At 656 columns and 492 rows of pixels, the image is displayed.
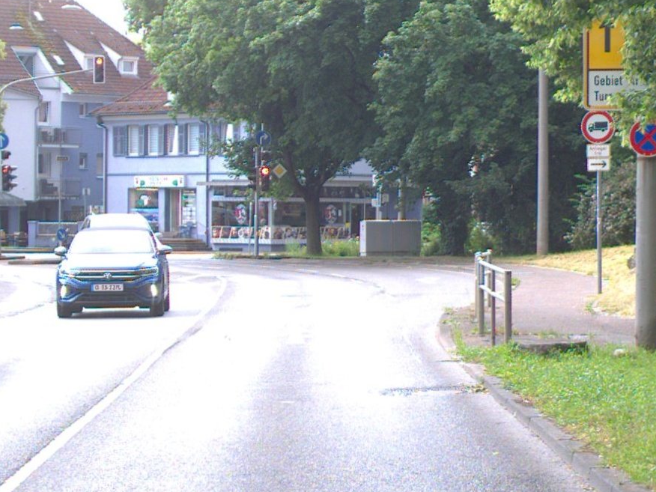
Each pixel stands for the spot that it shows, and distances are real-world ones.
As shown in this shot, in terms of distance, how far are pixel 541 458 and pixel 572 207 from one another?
6182 cm

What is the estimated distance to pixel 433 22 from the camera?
3110 inches

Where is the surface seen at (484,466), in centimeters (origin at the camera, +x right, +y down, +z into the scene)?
(98, 137, 1607)

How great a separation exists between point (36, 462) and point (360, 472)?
218 cm

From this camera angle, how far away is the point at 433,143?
79678 millimetres

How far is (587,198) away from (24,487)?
211 feet

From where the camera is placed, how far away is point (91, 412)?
2094cm

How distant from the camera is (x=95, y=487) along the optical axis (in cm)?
1481

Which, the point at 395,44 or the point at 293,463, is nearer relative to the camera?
the point at 293,463

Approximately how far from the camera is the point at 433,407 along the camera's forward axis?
843 inches

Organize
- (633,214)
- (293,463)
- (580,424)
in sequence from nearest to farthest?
(293,463)
(580,424)
(633,214)

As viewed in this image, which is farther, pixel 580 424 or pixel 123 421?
pixel 123 421

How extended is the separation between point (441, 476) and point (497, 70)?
2470 inches

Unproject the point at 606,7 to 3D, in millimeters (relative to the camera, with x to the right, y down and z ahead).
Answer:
(2269, -1927, 20860)

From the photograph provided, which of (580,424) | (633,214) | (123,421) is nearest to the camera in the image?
(580,424)

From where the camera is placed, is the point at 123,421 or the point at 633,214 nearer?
the point at 123,421

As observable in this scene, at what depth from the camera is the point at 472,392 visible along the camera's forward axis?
23.5 meters

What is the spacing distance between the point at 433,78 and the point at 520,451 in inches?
2363

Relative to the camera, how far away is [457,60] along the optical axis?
76.0m

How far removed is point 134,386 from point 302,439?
634cm

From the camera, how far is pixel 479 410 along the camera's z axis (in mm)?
20853

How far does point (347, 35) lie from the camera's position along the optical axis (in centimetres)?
7956

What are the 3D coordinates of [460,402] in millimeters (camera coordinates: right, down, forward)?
(1129, 1327, 21899)
